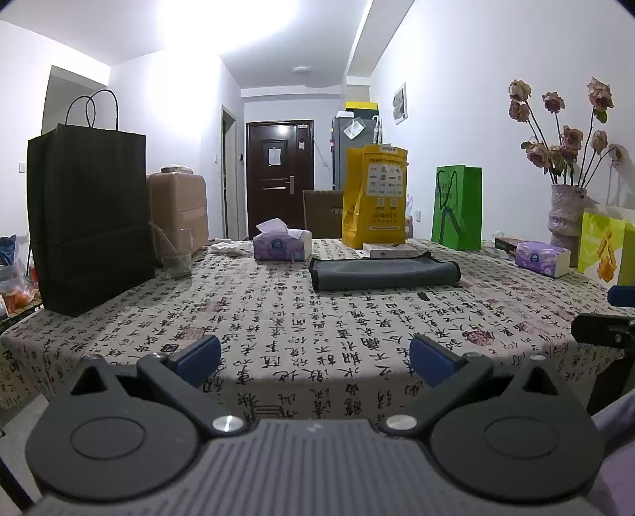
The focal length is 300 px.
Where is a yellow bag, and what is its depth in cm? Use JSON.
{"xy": [373, 206], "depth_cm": 83.5}
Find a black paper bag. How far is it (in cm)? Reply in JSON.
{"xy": [87, 197], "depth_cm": 39.1}
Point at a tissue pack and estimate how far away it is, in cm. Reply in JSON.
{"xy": [545, 258], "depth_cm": 56.6}
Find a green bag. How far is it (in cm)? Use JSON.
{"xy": [457, 221], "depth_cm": 85.6}
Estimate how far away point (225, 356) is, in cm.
31.3
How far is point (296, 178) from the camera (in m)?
4.974
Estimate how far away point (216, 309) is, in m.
0.442
